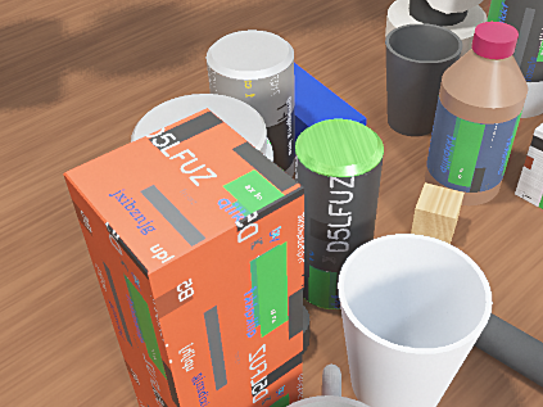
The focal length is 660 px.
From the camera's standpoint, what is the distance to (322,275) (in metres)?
0.443

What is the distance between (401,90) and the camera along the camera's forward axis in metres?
0.576

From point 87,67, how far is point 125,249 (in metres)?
0.519

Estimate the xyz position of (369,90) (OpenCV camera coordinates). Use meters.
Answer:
(0.098, -0.113, 0.665)

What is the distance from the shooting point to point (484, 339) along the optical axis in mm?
428

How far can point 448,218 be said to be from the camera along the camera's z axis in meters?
0.494

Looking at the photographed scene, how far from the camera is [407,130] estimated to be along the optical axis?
606 millimetres

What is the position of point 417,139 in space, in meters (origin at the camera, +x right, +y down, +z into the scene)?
(0.134, -0.059, 0.608)

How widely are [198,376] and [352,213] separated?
158mm

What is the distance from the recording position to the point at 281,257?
273 mm

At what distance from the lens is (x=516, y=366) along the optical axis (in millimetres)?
419

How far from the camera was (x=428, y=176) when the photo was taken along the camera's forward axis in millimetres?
556

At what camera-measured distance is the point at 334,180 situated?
1.254ft

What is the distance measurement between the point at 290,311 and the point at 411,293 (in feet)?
0.455

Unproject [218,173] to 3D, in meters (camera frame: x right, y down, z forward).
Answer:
(-0.021, -0.012, 0.261)
